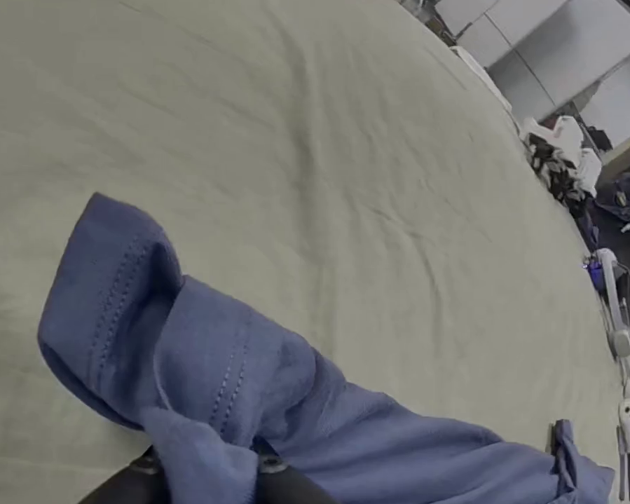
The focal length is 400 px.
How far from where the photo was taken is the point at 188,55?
9.93 inches

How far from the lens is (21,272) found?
0.123 meters

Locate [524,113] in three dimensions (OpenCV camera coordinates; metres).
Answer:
(2.047, -1.278, 3.382)

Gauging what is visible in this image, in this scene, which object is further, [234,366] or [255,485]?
[234,366]

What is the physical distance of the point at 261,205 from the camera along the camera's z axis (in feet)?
0.749

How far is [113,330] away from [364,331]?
6.58 inches

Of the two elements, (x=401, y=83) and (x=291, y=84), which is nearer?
(x=291, y=84)

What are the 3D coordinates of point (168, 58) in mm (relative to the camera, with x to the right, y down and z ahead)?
(-93, -134, 238)

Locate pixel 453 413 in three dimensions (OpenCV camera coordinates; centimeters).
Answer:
(10.6, 11.4, 26.8)

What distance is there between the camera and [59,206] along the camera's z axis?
14.5 centimetres

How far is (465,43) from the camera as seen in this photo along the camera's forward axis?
3.951m

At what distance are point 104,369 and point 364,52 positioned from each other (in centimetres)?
51.1

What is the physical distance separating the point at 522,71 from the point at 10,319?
439.3cm

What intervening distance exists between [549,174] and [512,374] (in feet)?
3.035

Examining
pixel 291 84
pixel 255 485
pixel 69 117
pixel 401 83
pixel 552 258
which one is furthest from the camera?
pixel 552 258

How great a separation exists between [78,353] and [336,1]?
648 mm

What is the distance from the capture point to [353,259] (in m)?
0.261

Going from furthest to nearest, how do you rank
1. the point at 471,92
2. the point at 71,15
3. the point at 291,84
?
the point at 471,92, the point at 291,84, the point at 71,15

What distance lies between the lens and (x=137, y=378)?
9.9 centimetres

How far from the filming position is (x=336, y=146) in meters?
0.314

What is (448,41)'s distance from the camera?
4.141 meters

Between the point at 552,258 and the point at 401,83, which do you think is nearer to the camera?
the point at 401,83

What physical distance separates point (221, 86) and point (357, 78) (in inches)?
8.49
